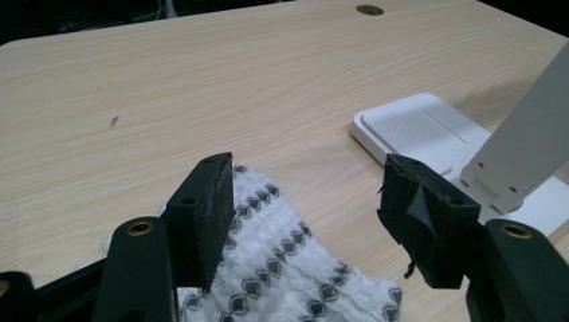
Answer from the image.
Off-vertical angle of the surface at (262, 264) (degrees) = 63
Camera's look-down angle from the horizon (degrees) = 48
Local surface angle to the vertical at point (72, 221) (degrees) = 90
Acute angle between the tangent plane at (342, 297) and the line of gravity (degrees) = 82
